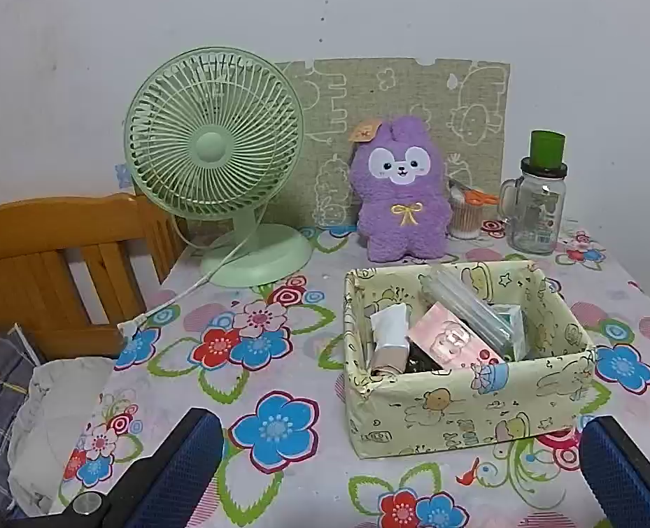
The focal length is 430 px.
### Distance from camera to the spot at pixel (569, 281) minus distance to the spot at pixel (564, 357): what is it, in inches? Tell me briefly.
The spot at pixel (569, 281) is farther by 10.0 inches.

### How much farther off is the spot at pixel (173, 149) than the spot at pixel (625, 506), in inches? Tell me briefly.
By about 15.6 inches.

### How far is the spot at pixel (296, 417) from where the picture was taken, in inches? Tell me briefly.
Approximately 15.1 inches.

